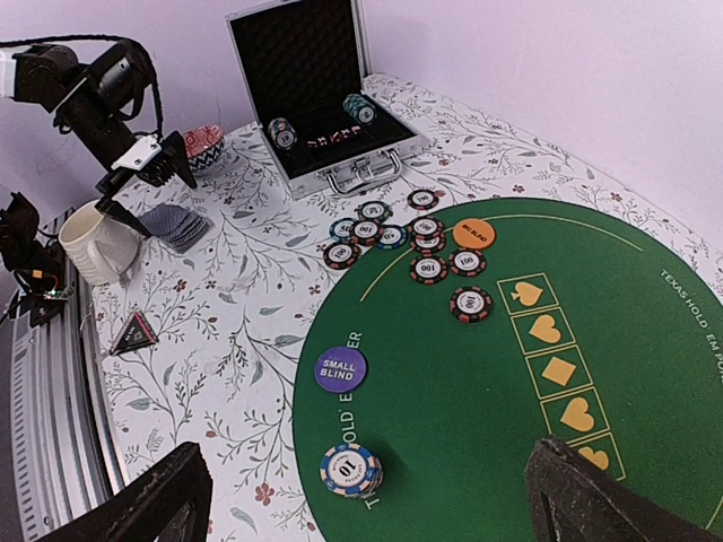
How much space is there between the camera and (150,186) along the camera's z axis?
0.62 metres

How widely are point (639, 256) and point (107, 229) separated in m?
0.67

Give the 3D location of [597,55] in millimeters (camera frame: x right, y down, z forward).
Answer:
(309, -282, 391)

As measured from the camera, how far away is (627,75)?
36.8cm

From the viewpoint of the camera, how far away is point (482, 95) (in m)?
0.61

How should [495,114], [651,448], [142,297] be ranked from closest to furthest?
[651,448]
[142,297]
[495,114]

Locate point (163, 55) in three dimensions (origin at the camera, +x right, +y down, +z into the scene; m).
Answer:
(-0.382, -0.407, 0.589)

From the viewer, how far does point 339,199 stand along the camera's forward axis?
510 mm

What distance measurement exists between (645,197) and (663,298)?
0.19m

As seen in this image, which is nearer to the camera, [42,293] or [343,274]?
[343,274]

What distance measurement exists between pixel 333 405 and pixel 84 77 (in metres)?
0.45

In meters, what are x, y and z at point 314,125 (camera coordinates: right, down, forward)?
(-0.083, -0.244, 0.623)

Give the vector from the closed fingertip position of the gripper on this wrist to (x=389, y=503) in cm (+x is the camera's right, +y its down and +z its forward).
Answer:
(1.8, 12.6, 16.3)

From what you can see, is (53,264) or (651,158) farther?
(53,264)

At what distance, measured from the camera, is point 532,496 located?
0.09 meters

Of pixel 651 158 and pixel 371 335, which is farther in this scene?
pixel 651 158

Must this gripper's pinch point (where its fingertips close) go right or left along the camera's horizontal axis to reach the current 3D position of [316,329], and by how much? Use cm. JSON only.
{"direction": "left", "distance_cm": 4.7}

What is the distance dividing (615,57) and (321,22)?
1.445 ft

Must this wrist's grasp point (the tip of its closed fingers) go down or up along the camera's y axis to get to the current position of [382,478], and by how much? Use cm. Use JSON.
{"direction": "down", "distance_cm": 10.9}

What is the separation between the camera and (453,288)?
0.38m

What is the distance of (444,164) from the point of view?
0.53m

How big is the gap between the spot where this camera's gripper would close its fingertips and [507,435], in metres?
0.23

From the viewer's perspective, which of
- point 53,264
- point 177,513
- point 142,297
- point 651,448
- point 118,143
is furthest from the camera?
point 53,264

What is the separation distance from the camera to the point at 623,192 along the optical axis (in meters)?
0.45

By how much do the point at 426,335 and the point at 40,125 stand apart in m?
0.76

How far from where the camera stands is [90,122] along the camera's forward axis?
35.3 centimetres

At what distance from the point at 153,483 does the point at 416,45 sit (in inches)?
31.37
